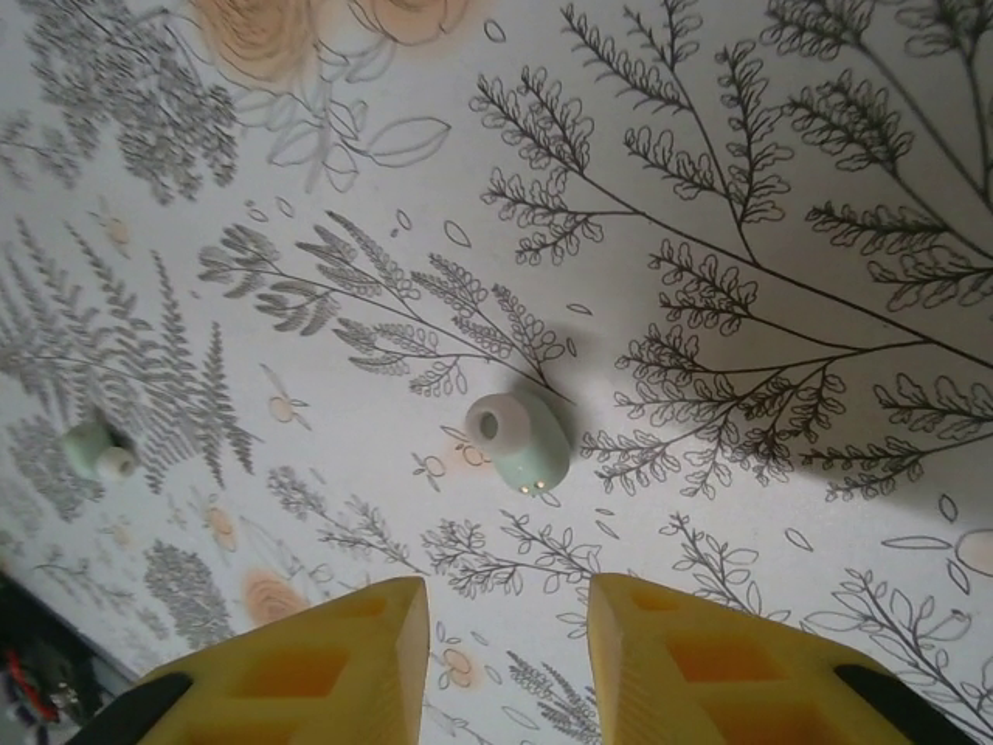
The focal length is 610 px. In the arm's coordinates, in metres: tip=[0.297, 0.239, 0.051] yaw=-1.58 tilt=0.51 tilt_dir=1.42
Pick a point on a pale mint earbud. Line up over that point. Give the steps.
Pale mint earbud: pixel (520, 440)
Spot straight below the gripper: (600, 480)
Offset right in the picture ≈ -0.012 m
Offset up in the picture ≈ 0.013 m
Picture right, in the arm's axes = (cos(yaw), sin(yaw)) = (cos(-1.58), sin(-1.58)) = (-0.009, -1.000)
Picture up, in the arm's axes = (-sin(yaw), cos(yaw)) = (1.000, -0.009)
Move = offset right · picture right + offset up · picture up = -0.012 · (-0.009, -1.000) + 0.013 · (1.000, -0.009) = (0.013, 0.012) m
Target = tip + move = (0.297, 0.239) + (0.013, 0.012) = (0.310, 0.251) m
Length of the move = √(0.013² + 0.012²) = 0.018 m
Already lined up (within 0.02 m)? 0.018 < 0.02, so yes
